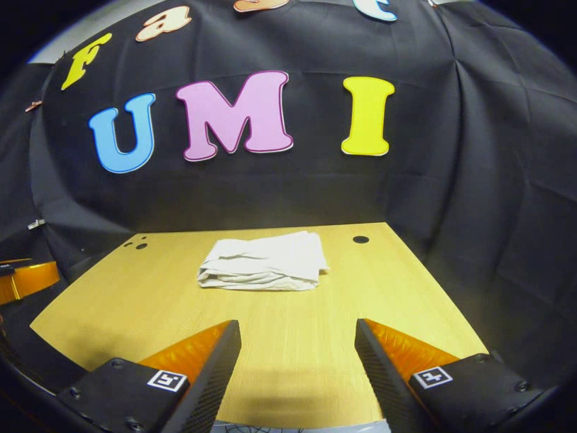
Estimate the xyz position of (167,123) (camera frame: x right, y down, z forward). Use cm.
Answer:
(-40.1, -35.4, 61.7)

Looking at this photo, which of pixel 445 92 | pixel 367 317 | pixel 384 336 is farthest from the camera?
pixel 445 92

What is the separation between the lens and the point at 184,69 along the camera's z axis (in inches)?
20.49

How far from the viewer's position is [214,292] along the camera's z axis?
0.519m

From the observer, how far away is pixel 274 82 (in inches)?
22.78

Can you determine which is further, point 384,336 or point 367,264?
point 367,264

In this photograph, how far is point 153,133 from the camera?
2.033 feet

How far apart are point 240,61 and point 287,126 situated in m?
0.295

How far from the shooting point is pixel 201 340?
109 mm

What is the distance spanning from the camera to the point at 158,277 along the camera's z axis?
0.574 m

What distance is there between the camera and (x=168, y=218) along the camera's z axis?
0.818m

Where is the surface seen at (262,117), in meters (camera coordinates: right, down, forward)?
(-0.080, -0.346, 0.638)

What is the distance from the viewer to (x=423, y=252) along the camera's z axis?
830 millimetres

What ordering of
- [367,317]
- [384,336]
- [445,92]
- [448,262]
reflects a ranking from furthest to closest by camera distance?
[448,262]
[445,92]
[367,317]
[384,336]

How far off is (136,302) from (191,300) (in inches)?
6.48

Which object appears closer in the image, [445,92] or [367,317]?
[367,317]

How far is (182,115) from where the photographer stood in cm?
61.8

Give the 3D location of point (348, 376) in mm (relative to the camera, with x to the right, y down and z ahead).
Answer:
(94, 287, 267)

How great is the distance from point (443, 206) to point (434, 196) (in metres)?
0.055

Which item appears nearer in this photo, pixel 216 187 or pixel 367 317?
pixel 367 317

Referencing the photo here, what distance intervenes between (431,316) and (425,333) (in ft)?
0.183

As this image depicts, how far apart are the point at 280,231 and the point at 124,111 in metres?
0.772

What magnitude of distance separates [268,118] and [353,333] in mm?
680
